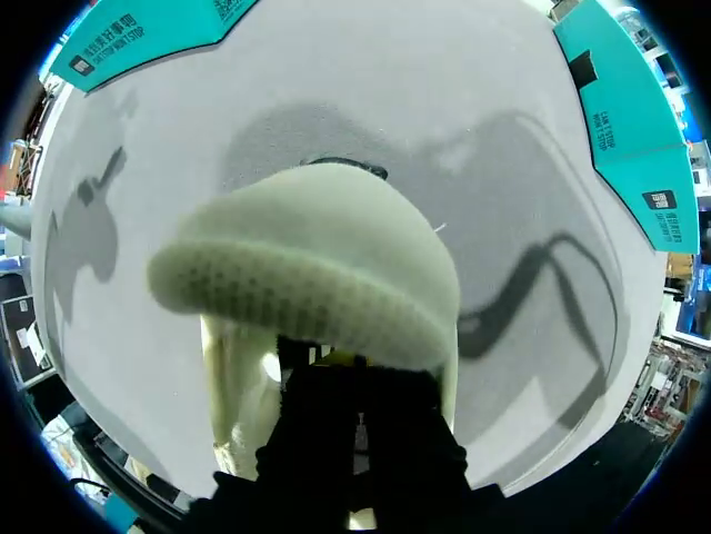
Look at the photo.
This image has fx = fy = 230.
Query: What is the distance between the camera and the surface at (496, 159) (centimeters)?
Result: 13.9 cm.
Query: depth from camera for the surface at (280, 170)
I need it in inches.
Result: 5.2 in.
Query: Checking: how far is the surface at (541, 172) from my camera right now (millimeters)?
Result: 142 mm.
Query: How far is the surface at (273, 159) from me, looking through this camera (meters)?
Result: 0.131 m.
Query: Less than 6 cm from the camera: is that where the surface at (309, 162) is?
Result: No.
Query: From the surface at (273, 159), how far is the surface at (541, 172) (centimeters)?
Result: 20.3 cm.
